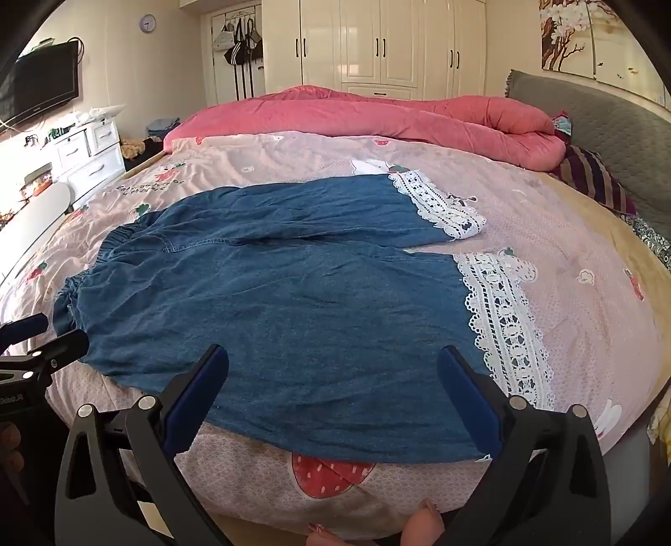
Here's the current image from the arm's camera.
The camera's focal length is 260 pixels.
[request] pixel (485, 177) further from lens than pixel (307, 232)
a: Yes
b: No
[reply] a
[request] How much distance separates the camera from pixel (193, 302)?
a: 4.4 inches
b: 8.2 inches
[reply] b
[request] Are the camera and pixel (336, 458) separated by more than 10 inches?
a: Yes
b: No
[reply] b
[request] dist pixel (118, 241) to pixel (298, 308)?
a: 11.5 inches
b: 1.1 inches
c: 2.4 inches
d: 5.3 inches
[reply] a
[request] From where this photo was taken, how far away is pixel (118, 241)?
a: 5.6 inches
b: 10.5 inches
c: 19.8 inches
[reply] b
